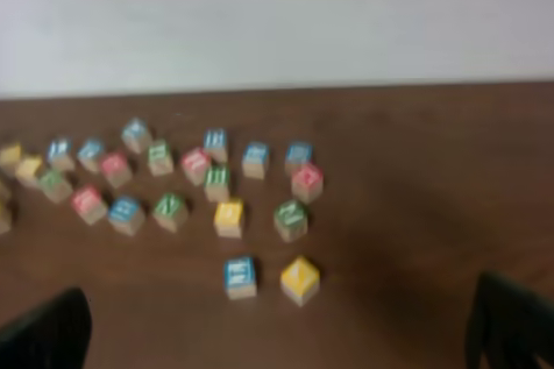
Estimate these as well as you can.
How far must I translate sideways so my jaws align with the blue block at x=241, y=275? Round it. Roughly 3 centimetres to the left.
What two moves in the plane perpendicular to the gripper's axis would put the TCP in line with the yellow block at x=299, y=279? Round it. Shift 3 centimetres to the right and 19 centimetres down.
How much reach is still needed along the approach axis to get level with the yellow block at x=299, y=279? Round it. Still 24 centimetres.
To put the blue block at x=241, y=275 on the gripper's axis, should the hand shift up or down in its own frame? In the gripper's own frame, pointing straight at the blue block at x=241, y=275 requires the gripper to move down.
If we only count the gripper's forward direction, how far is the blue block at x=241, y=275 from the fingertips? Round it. Close to 25 centimetres.
